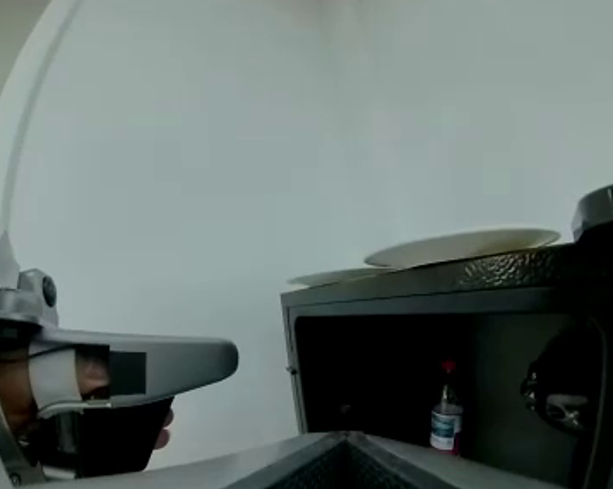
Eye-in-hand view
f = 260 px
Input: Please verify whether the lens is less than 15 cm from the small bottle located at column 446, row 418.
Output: No.
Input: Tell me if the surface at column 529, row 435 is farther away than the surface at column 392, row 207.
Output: No.
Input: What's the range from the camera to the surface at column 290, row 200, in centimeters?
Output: ~73.0 cm.
